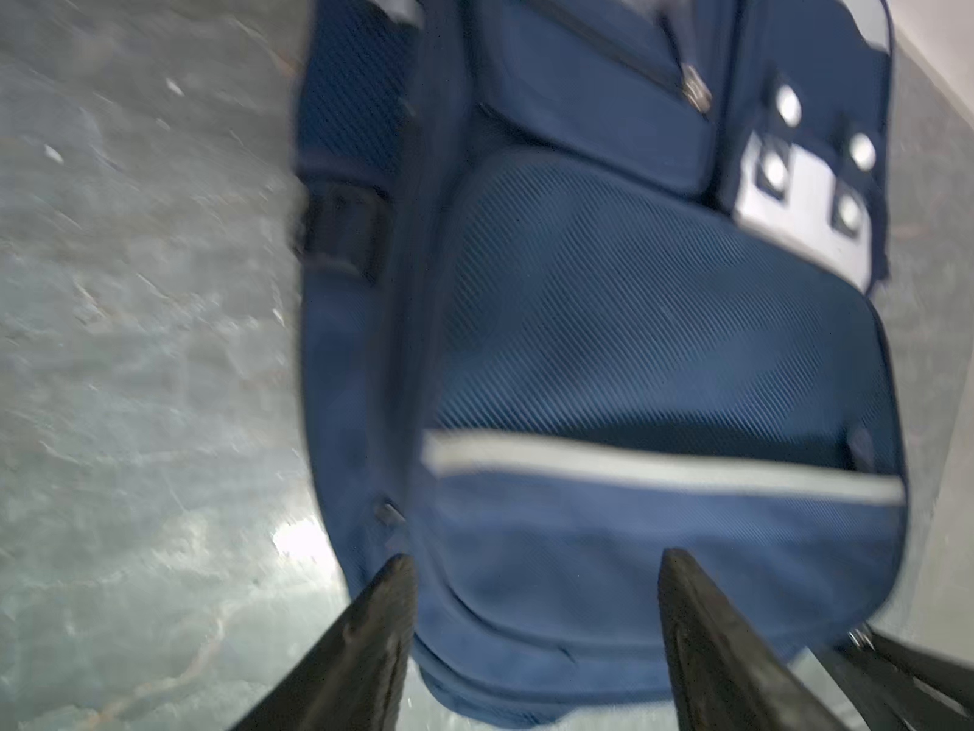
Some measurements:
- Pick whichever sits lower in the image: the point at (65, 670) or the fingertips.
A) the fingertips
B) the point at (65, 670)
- B) the point at (65, 670)
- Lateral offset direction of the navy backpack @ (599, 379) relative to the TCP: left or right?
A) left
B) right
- B) right
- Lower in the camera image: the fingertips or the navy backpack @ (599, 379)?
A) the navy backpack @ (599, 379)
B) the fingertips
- B) the fingertips
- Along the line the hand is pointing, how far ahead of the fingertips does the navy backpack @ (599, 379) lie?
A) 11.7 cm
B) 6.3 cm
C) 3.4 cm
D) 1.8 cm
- B) 6.3 cm
